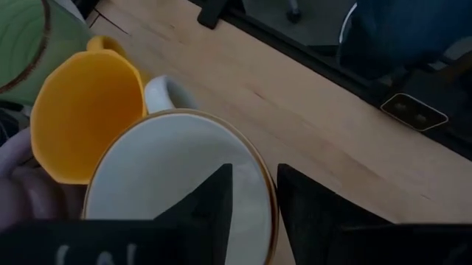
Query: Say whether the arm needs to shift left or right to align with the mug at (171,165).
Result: Left.
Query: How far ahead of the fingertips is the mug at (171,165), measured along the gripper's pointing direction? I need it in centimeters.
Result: Approx. 1.7cm.
